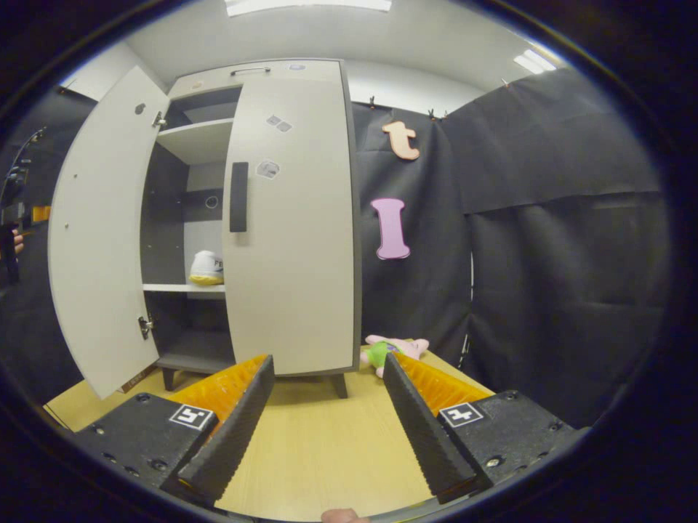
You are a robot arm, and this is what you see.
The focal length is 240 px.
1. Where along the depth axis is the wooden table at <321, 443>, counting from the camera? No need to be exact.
roughly 0.31 metres
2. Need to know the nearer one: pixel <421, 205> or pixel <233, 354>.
pixel <233, 354>
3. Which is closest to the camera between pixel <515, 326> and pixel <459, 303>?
pixel <515, 326>
